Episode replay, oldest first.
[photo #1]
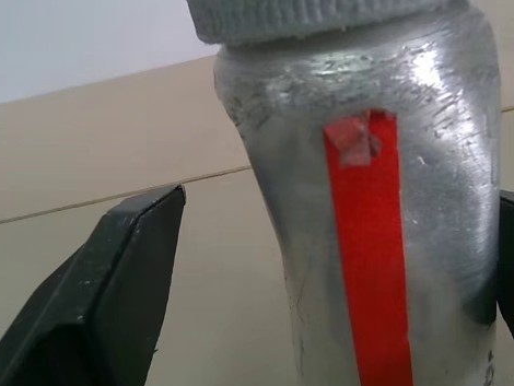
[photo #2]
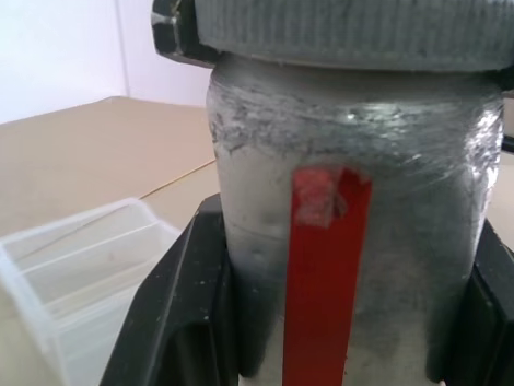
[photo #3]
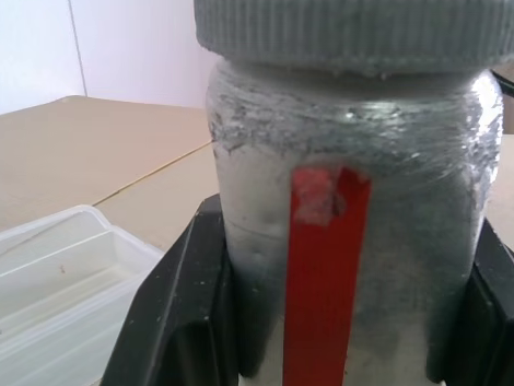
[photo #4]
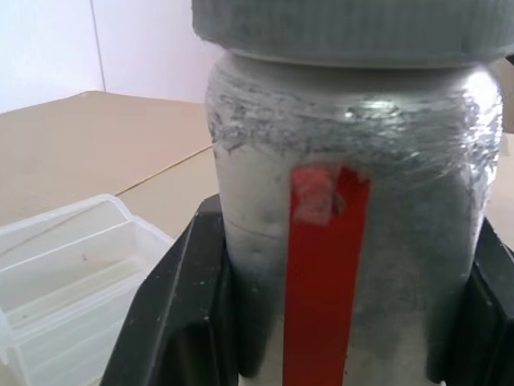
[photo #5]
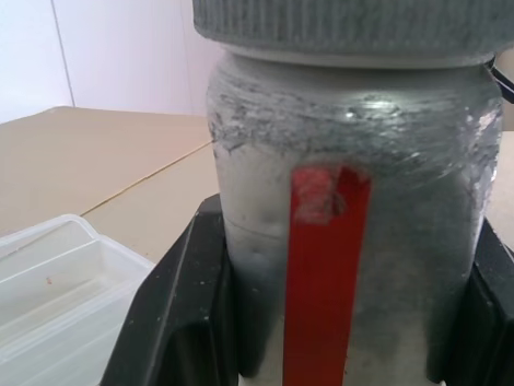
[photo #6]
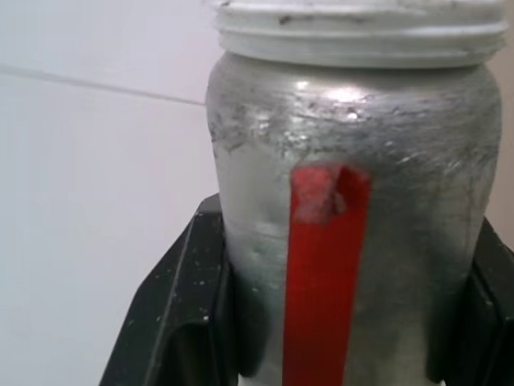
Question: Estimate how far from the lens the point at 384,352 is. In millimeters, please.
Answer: 64

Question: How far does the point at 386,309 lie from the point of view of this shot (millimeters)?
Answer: 61

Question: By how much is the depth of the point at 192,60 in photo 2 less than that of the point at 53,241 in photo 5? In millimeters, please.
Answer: 219

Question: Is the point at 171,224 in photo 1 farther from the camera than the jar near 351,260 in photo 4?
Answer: Yes.

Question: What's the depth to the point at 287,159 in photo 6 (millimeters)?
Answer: 56

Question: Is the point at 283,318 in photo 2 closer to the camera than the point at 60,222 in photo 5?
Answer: Yes.

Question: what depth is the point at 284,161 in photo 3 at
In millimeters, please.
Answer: 57

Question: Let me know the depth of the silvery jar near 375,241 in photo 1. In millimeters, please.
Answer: 61

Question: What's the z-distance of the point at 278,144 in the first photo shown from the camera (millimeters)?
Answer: 64

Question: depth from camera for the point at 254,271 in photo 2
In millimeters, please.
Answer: 65

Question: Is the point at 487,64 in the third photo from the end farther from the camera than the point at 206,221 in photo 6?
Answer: No.

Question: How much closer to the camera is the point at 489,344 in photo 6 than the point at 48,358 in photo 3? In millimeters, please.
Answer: 141

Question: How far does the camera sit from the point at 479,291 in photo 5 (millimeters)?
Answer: 61

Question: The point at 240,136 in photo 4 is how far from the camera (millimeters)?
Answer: 59

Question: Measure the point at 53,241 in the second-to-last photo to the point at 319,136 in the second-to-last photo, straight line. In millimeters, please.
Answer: 269

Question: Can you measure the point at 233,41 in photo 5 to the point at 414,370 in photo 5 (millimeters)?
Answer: 57

